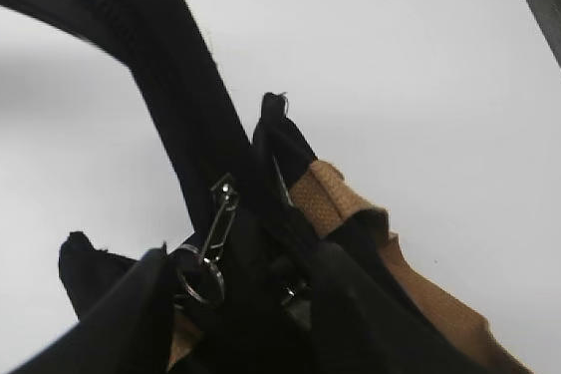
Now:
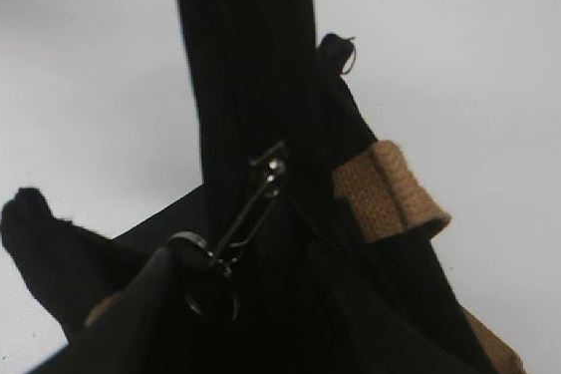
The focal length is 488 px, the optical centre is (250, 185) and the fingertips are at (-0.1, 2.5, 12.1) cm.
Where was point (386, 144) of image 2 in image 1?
[318, 163]
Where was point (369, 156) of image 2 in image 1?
[310, 173]
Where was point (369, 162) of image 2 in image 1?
[311, 177]
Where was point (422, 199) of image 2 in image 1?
[350, 198]
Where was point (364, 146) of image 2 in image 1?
[305, 166]
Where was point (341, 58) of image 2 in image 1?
[278, 108]
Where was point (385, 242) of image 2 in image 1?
[333, 235]
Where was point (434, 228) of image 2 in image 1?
[371, 220]
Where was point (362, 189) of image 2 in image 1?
[311, 199]
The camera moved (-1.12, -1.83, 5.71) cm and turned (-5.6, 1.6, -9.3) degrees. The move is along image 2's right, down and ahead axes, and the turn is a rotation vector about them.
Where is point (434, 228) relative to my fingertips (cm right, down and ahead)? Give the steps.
Same point in image 1: (371, 220)
Lens distortion: small
Corrected for the turn = (371, 220) rotated by (5.6, -1.6, 9.3) degrees = (353, 190)
Parallax in x = 353 - 434 = -81 px
Pixels from centre = 353 - 250 = 103 px
Depth = (focal length * move right - pixels from centre * move ahead) / parallax = (488 * (-1.12) - 103 * 5.71) / (-81) = (-546.56 - 588.13) / (-81) = -1134.69 / (-81) = 14.0 cm
Right of the camera = (x - centre x) * depth / focal length = (434 - 250) * 14.0 / 488 = 5.3 cm
Down from the camera = (y - centre y) * depth / focal length = (228 - 185) * 14.0 / 488 = 1.2 cm
Offset = (right, down, depth) - fingertips = (5.3, 1.2, 14.0) - (-0.1, 2.5, 12.1) = (5.4, -1.3, 1.9) cm
Between the fingers? no
